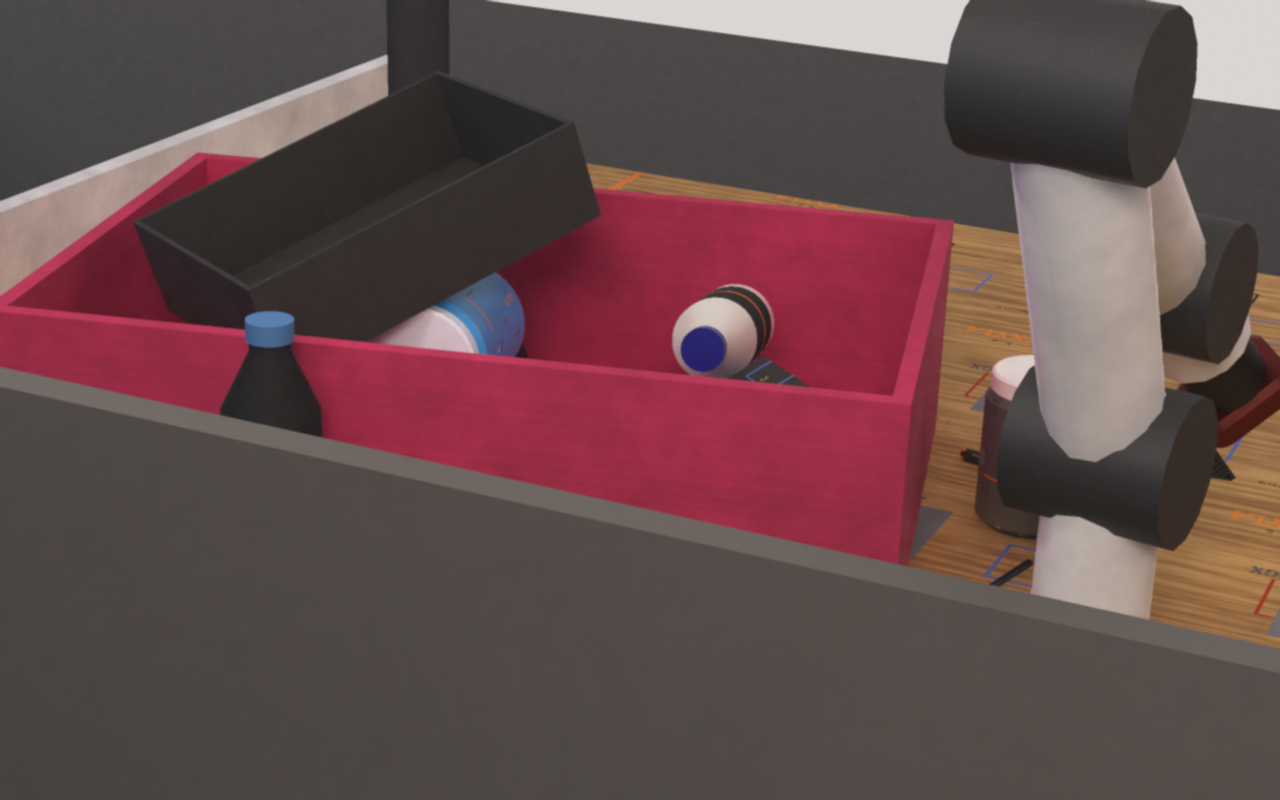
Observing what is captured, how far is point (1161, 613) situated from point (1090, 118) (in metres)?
0.56

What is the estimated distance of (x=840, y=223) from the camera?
1863 mm

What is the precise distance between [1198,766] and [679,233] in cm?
103.6

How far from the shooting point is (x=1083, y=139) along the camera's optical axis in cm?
116.2

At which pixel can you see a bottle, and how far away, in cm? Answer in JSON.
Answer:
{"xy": [723, 332], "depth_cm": 167.0}

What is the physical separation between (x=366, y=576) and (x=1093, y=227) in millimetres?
419

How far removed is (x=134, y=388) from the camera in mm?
1584

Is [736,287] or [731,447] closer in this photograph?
[731,447]

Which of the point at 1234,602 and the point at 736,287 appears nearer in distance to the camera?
the point at 1234,602

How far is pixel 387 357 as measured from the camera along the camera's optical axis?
1.54 meters

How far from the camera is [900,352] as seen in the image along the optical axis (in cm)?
189.0

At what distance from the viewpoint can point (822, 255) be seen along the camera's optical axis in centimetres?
187.4

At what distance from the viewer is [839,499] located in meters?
1.52

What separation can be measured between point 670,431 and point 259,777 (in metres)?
0.49

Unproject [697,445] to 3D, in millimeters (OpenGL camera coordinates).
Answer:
(36, -28, -1525)

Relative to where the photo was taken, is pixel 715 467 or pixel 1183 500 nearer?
pixel 1183 500

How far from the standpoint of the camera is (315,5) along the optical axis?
21.339 feet

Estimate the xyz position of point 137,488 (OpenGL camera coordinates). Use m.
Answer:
(-0.220, -0.039, -1.075)
